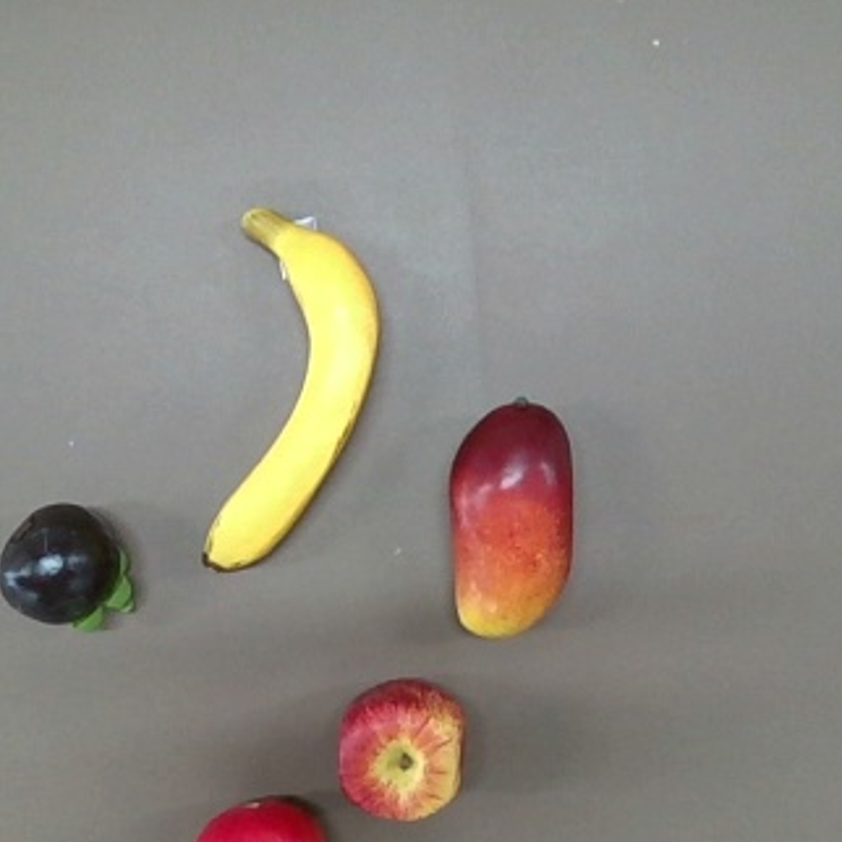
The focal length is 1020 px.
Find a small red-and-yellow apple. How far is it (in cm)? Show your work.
Pixel: (404, 725)
Edge pixels: (402, 678), (402, 819)
Span in pixels = 819 - 678 = 141 px
True span ≈ 7.1 cm
Depth = focal length × true span / span in pixels = 1020 × 7.1 / 141 = 51.4 cm
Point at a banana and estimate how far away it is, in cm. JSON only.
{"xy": [333, 288], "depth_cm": 51.7}
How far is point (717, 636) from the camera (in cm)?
56.0
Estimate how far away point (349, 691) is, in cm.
56.9
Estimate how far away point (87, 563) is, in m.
0.516
